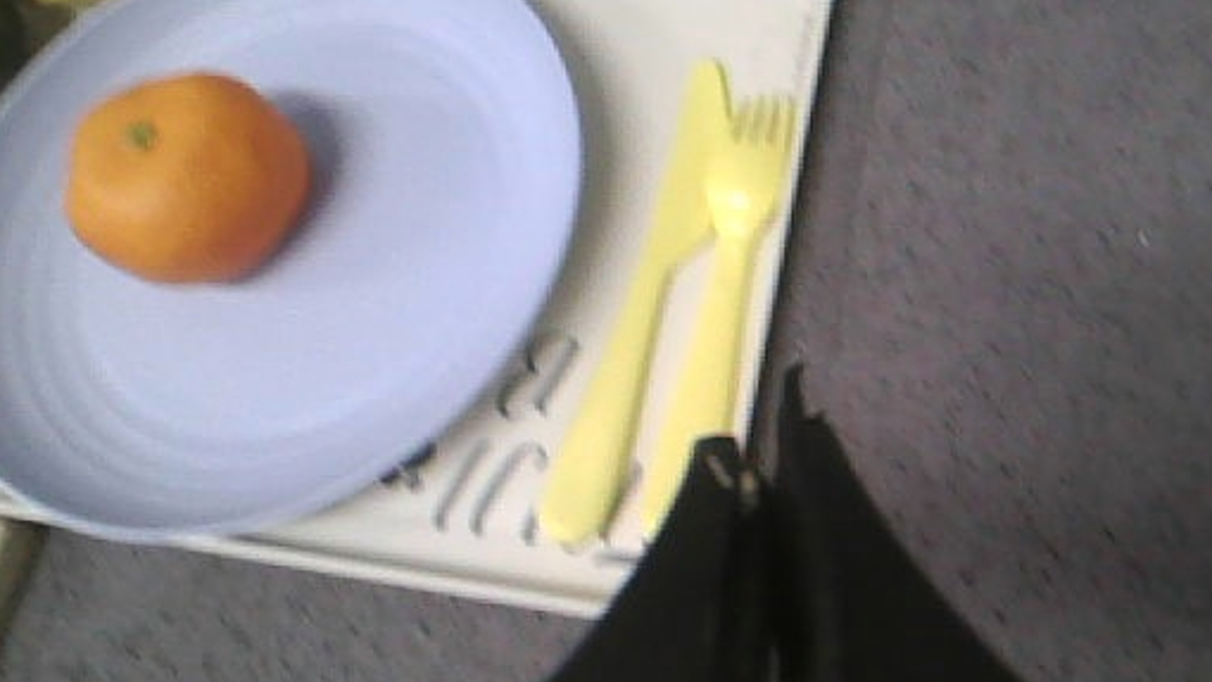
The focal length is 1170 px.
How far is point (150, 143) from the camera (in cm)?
35.9
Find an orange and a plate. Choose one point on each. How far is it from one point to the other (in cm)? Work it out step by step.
Orange: at (191, 169), depth ≈ 35.7 cm
Plate: at (207, 407), depth ≈ 38.9 cm
Offset across the image ≈ 7.8 cm
Depth offset = 38.9 − 35.7 = 3.2 cm
Total distance = √(offset across the image² + depth offset²) = √(7.8² + 3.2²) = 8.4 cm
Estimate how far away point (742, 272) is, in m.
0.372
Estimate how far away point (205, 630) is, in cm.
35.9
